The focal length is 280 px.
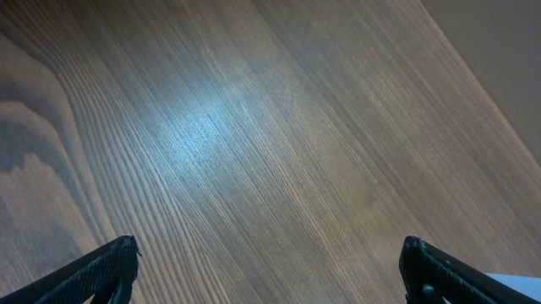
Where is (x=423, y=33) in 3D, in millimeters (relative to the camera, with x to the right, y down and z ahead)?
(254, -200, 454)

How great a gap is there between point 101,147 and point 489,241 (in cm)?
52.6

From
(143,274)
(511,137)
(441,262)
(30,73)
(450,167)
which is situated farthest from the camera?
(511,137)

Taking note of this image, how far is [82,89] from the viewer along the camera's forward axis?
0.330 metres

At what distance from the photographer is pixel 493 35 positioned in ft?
1.586

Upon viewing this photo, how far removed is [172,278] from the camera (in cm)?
29.9

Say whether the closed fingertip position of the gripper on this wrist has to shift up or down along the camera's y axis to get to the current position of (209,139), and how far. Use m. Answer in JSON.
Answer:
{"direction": "up", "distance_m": 0.050}

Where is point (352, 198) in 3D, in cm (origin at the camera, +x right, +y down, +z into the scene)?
(10.6, 5.9, 36.0)

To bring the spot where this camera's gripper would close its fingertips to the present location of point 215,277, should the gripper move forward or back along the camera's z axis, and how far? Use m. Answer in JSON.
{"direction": "forward", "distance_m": 0.212}

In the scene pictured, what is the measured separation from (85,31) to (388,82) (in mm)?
425

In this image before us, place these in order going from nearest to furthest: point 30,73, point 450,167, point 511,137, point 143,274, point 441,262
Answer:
point 441,262 → point 143,274 → point 30,73 → point 450,167 → point 511,137

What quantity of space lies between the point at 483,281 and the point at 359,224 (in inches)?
11.98

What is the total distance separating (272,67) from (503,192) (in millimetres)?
391

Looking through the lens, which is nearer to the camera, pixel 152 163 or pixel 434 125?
pixel 152 163

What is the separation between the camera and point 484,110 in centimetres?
43.9

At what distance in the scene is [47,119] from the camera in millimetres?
315

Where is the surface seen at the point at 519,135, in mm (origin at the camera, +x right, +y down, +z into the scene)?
(401, -28, 438)

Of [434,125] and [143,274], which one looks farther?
[434,125]

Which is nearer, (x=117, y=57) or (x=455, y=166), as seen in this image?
(x=117, y=57)

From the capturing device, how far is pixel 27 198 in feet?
0.960

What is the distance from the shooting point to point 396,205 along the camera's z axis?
0.370 metres

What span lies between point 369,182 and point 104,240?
328mm

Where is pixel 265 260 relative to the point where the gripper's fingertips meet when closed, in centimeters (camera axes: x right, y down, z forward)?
(-0.5, 9.3, 22.6)

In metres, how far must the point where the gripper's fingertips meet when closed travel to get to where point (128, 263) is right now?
0.046

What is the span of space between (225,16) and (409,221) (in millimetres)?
384

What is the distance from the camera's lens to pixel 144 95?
1.125 feet

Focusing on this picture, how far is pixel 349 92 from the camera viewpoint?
39.9 centimetres
